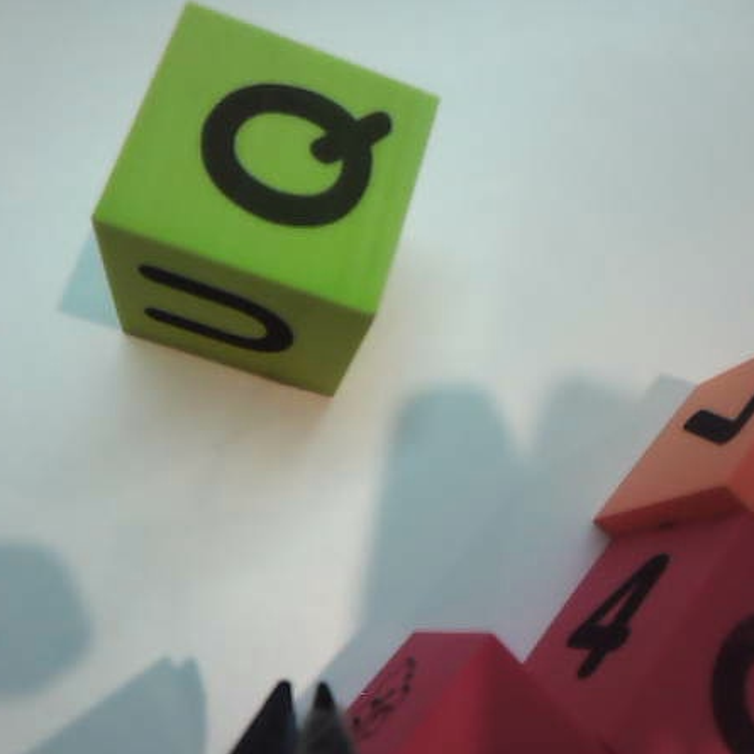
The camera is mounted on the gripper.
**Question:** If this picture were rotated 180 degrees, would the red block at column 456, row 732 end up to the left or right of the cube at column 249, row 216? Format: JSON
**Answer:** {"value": "left"}

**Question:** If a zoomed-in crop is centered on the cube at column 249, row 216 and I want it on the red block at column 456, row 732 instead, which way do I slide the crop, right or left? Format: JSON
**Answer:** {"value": "right"}

